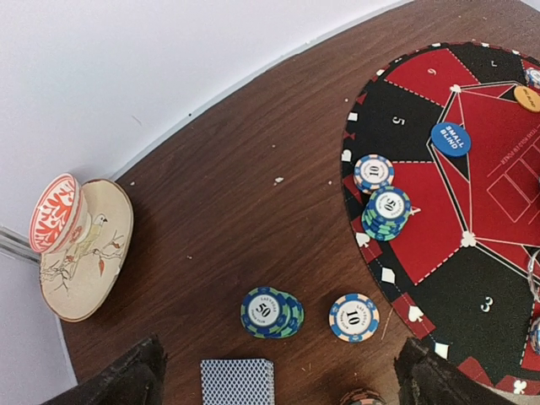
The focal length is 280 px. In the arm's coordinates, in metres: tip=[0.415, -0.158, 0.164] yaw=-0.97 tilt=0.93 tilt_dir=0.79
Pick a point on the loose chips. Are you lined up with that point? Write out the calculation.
Loose chips: at (271, 312)
Spot straight below the gripper: (323, 352)
Gap right in the picture ≈ -0.039 m
Gap up in the picture ≈ 0.034 m
Picture right, in the arm's axes = (cos(yaw), sin(yaw)) = (cos(-0.97), sin(-0.97)) = (0.565, -0.825)
Picture up, in the arm's axes = (-sin(yaw), cos(yaw)) = (0.825, 0.565)
Move = gap right · picture right + gap up · picture up = -0.039 · (0.565, -0.825) + 0.034 · (0.825, 0.565) = (0.006, 0.051) m
Target = tip + move = (0.415, -0.158) + (0.006, 0.051) = (0.421, -0.107) m
Distance to move = √(0.006² + 0.051²) = 0.051 m
Lined up (within 0.02 m)? 0.051 ≥ 0.02, so no
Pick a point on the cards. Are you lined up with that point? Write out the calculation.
Cards: at (237, 380)
Spot straight below the gripper: (323, 352)
Gap right in the picture ≈ -0.072 m
Gap up in the picture ≈ -0.026 m
Picture right, in the arm's axes = (cos(yaw), sin(yaw)) = (cos(-0.97), sin(-0.97)) = (0.565, -0.825)
Picture up, in the arm's axes = (-sin(yaw), cos(yaw)) = (0.825, 0.565)
Move = gap right · picture right + gap up · picture up = -0.072 · (0.565, -0.825) + (-0.026) · (0.825, 0.565) = (-0.062, 0.045) m
Target = tip + move = (0.415, -0.158) + (-0.062, 0.045) = (0.353, -0.113) m
Distance to move = √((-0.062)² + 0.045²) = 0.077 m
Lined up (within 0.02 m)? 0.077 ≥ 0.02, so no
